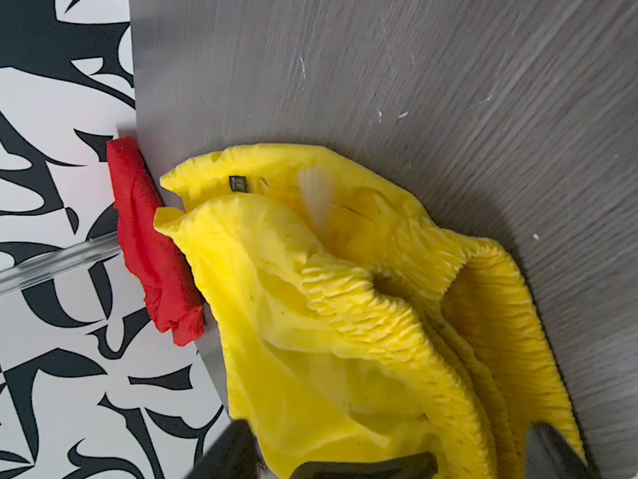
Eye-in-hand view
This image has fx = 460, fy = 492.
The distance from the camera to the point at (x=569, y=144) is 14.0 cm.
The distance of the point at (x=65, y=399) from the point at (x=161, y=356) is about 15.9 cm.
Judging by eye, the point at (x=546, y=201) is 15.6 cm from the camera.
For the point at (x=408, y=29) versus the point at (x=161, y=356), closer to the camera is the point at (x=408, y=29).
